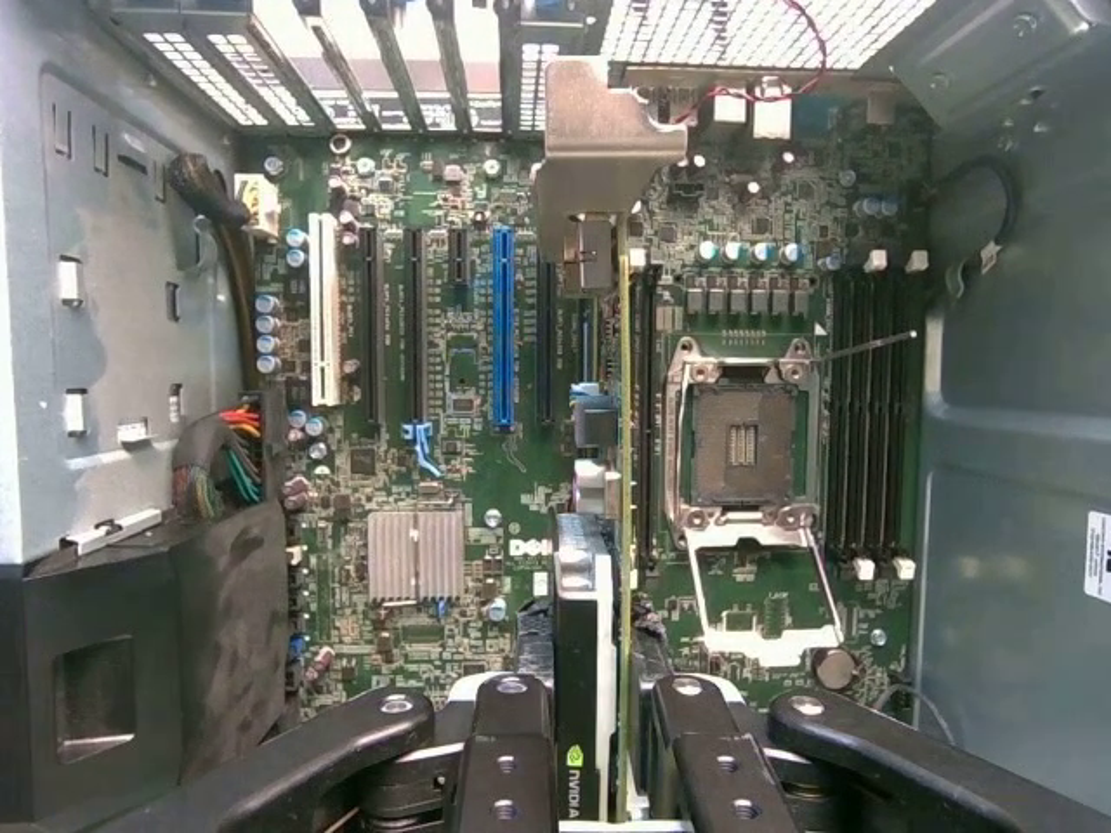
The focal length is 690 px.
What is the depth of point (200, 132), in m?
0.277
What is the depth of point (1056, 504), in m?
0.256
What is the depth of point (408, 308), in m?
0.320
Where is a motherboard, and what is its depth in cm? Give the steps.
Position in the image: (438, 363)
Opposite edges: (288, 423), (917, 395)
Apparent size = sqrt((917 - 288)**2 + (423 - 395)**2) = 630 px
True size ~ 30.5 cm
Depth = focal length * true size / apparent size = 690 * 30.5 / 630 = 33.4 cm
